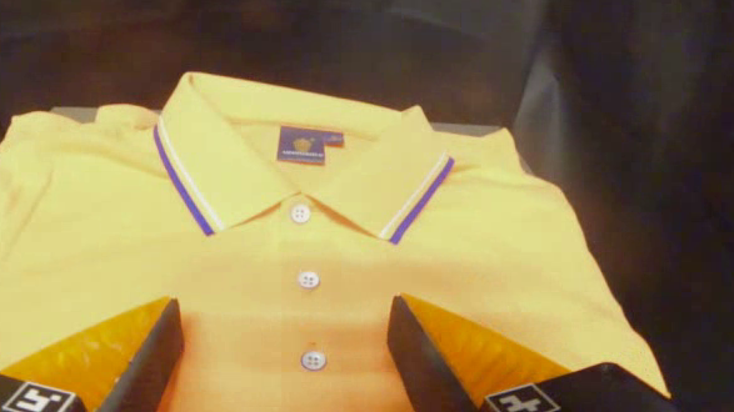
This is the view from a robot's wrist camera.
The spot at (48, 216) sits 0.153 m from the camera.
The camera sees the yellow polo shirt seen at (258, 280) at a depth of 0.154 m.
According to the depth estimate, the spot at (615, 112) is 0.447 m from the camera.
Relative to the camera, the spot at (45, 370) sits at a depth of 0.075 m.
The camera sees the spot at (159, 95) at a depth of 0.549 m.
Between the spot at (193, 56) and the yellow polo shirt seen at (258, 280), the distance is 0.506 m.
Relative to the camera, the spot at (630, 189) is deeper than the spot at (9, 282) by 0.330 m.
